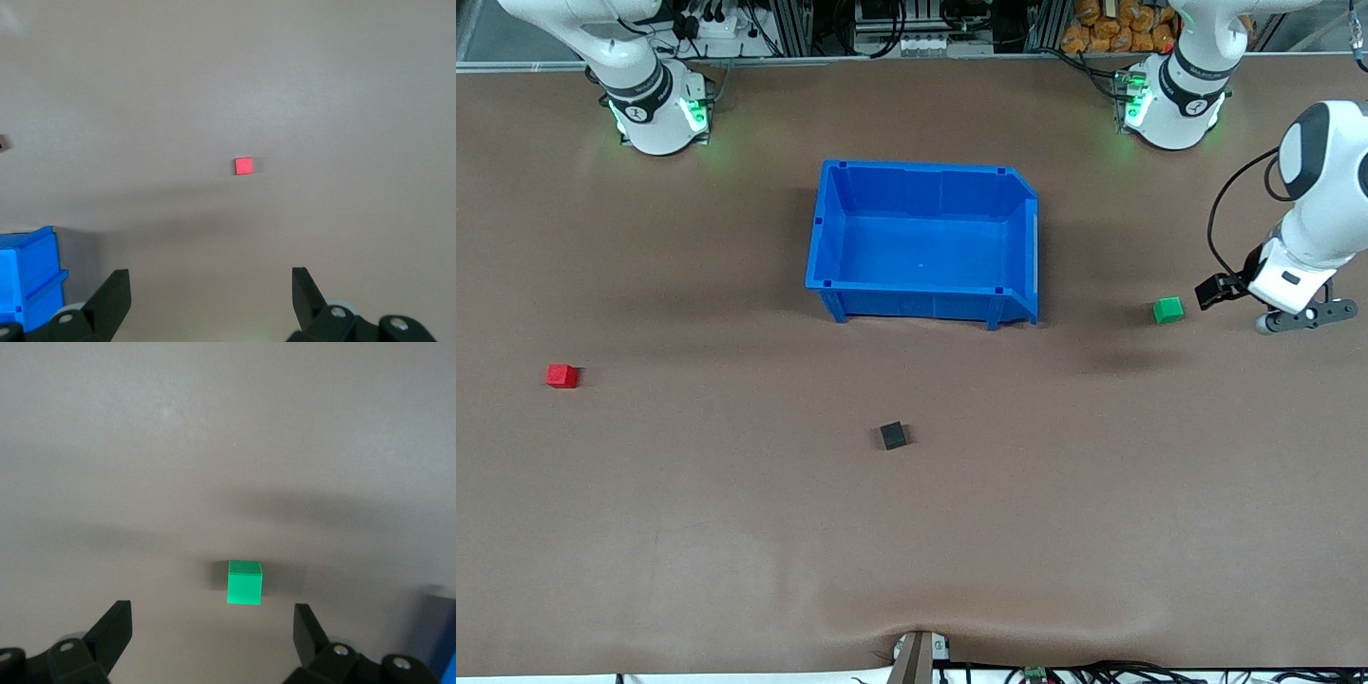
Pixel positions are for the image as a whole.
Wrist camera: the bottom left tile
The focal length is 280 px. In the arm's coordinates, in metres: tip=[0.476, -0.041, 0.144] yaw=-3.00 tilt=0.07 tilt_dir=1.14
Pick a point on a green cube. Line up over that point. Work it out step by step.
Green cube: at (244, 582)
Where the gripper would land: (225, 553)
Error right in the picture ~ 0.020 m
Error up in the picture ~ -0.019 m
Picture right, in the arm's axes = (cos(yaw), sin(yaw)) = (cos(-3.00), sin(-3.00)) = (-0.990, -0.141)
Picture up, in the arm's axes = (-sin(yaw), cos(yaw)) = (0.141, -0.990)
Move = error right * picture right + error up * picture up = 0.020 * (-0.990, -0.141) + (-0.019) * (0.141, -0.990) = (-0.022, 0.016) m
Goal = tip + move = (0.476, -0.041) + (-0.022, 0.016) = (0.454, -0.025) m
Length of the move = sqrt((-0.022)**2 + 0.016**2) = 0.027 m
Lined up before the move (within 0.02 m)? 0.027 >= 0.02, so no
